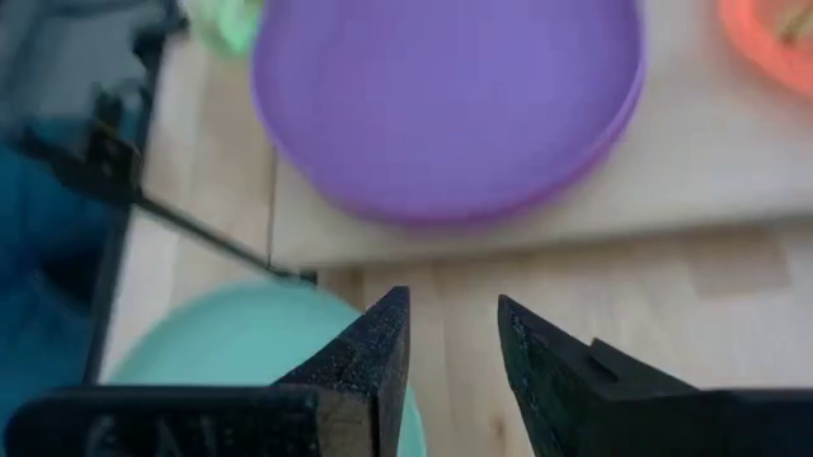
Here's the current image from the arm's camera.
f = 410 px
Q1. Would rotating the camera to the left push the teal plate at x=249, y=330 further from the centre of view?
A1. No.

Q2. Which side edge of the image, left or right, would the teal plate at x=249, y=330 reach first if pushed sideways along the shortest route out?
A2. Left.

